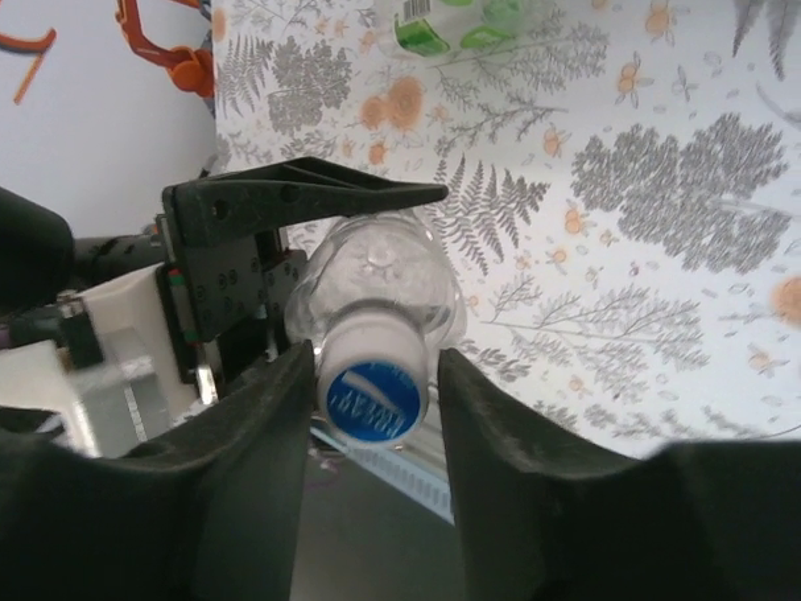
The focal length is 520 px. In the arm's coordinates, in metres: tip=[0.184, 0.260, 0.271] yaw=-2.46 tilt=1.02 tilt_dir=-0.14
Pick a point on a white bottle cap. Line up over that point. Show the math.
White bottle cap: pixel (374, 357)
Spot straight below the gripper: (689, 265)
Offset right in the image ~ 0.014 m (as if seen from straight overhead; perspective puts the point's pixel left of the landing spot)
Offset up in the image ~ 0.006 m (as if seen from straight overhead; perspective puts the point's pixel below the landing spot)
Image right, in the arm's axes = (cos(yaw), sin(yaw)) = (cos(-2.46), sin(-2.46)) = (-0.777, -0.630)
Image up, in the arm's axes = (-sin(yaw), cos(yaw)) = (0.630, -0.777)
Move = offset right * image right + offset up * image up = 0.014 * (-0.777, -0.630) + 0.006 * (0.630, -0.777) = (-0.007, -0.013) m
New position = tip + move = (0.184, 0.260) + (-0.007, -0.013) = (0.177, 0.247) m
Length of the move = sqrt((-0.007)**2 + (-0.013)**2) = 0.015 m
Lined up to begin with (within 0.02 m)? 0.015 < 0.02, so yes
